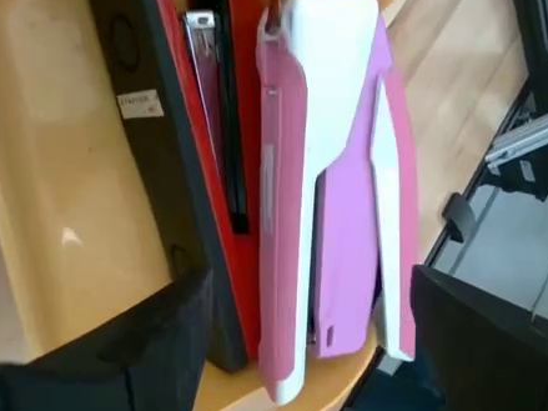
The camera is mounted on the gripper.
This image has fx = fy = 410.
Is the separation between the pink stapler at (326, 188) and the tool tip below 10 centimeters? Yes
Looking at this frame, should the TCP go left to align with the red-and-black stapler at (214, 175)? Yes
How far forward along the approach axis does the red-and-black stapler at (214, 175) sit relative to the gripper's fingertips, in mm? 58 millimeters
